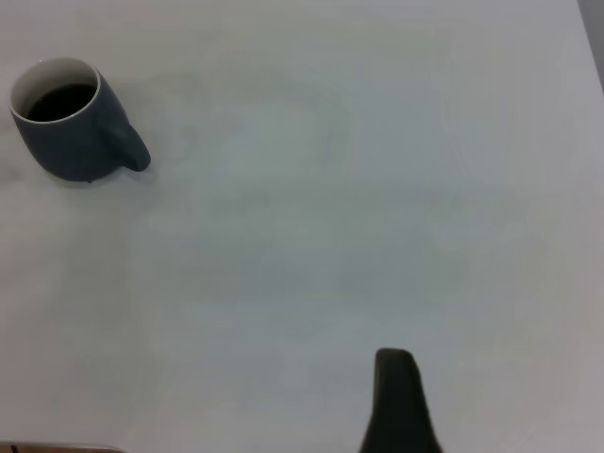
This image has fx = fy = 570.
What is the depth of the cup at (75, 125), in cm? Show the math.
Physical size ≈ 9.4 cm
Edge pixels: (30, 152), (118, 100)
Apparent size = √((118 - 30)² + (152 - 100)²) = 102 px
Distance = focal length × physical size / apparent size = 570 × 9.4 / 102 = 52.5 cm
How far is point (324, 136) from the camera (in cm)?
59.6
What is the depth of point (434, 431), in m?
0.452
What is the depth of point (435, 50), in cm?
65.9
